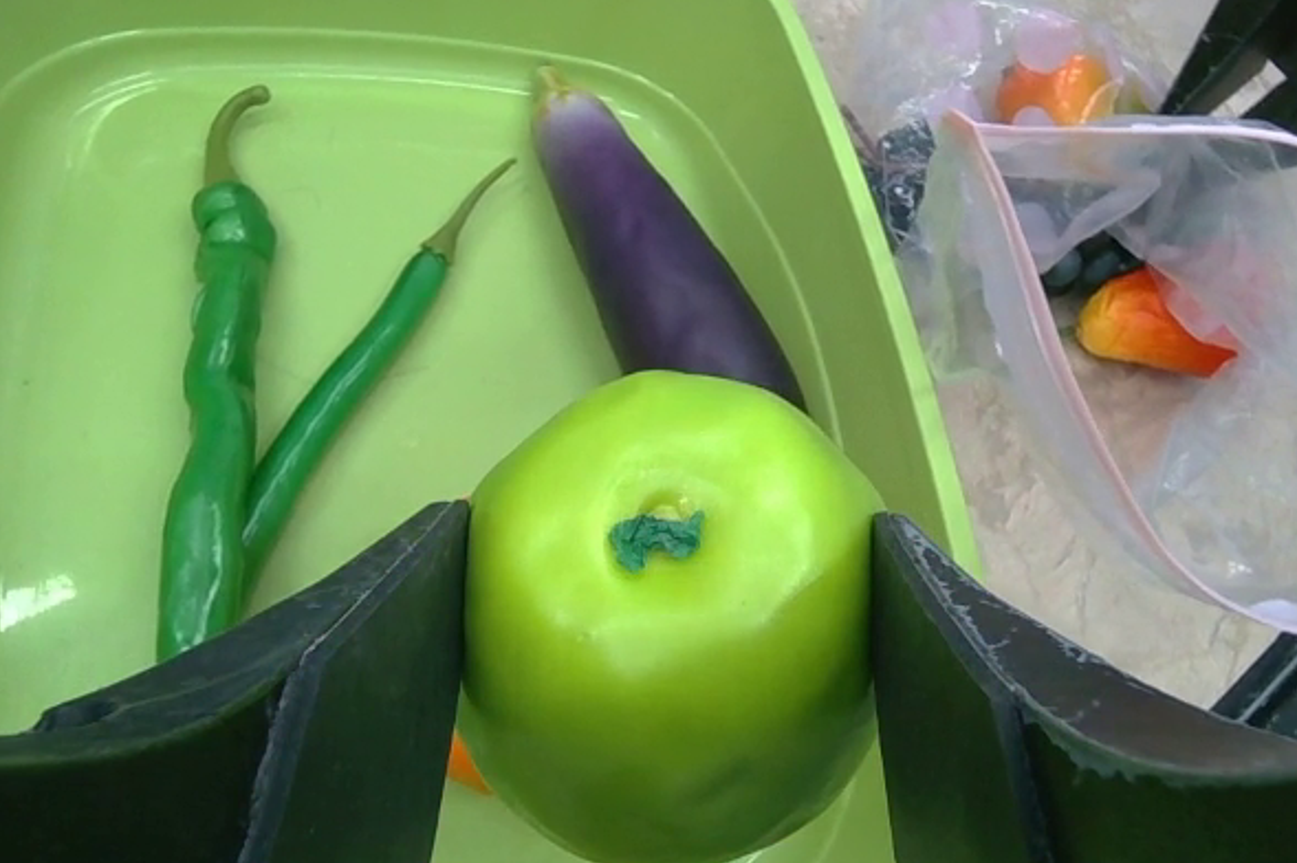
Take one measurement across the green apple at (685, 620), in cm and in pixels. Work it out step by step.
Actual span ≈ 5.6 cm
Edge pixels: (467, 612), (868, 627)
Apparent span = √((868 − 467)² + (627 − 612)²) = 401 px
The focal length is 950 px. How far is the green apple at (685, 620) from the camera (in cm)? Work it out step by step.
Depth = focal length × actual span ÷ apparent span = 950 × 5.6 ÷ 401 = 13.3 cm
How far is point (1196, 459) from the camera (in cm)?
41.1
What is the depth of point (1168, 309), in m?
0.388
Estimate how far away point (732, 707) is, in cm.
12.2
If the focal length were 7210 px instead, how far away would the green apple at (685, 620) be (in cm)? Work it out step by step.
Depth = focal length × actual span ÷ apparent span = 7210 × 5.6 ÷ 401 = 100.7 cm
